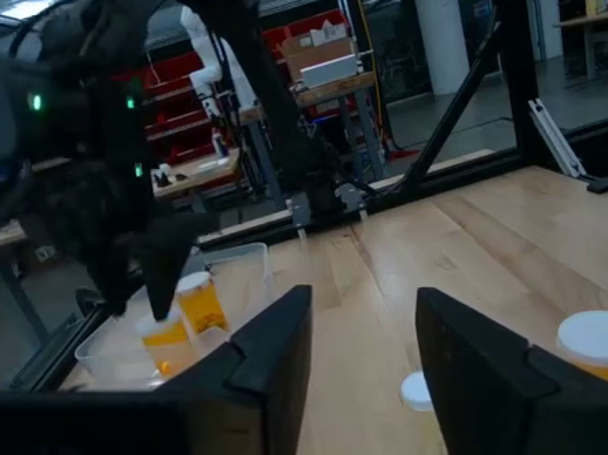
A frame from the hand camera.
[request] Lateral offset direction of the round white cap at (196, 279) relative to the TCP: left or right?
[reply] Left
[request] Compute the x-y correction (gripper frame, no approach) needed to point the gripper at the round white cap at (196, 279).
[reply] Left: 16.6 cm and down: 16.6 cm
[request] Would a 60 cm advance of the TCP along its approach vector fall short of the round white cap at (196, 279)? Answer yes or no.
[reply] No
